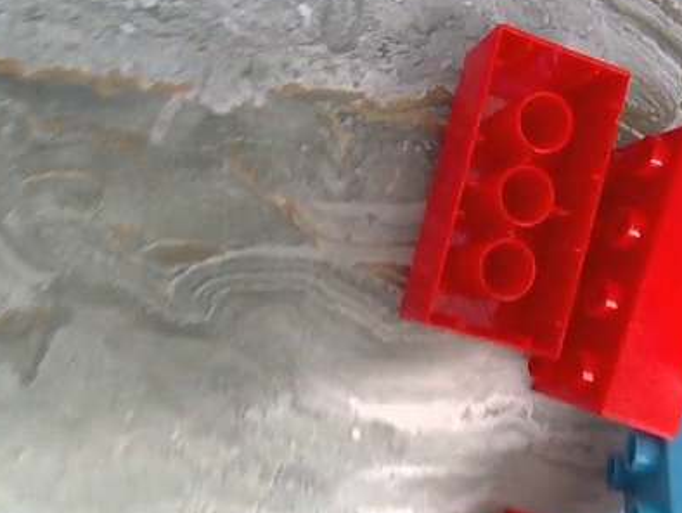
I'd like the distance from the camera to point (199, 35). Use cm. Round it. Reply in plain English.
The camera sees point (199, 35) at a depth of 15 centimeters.

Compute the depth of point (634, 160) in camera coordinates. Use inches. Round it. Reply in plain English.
From where the picture was taken, point (634, 160) is about 6 inches away.

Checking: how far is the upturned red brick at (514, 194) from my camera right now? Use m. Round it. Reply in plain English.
The upturned red brick at (514, 194) appears at a camera distance of 0.15 meters.

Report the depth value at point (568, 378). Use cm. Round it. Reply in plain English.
Relative to the camera, point (568, 378) sits at a depth of 14 centimeters.

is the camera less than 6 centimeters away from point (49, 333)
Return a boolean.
False

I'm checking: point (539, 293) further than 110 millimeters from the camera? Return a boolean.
True

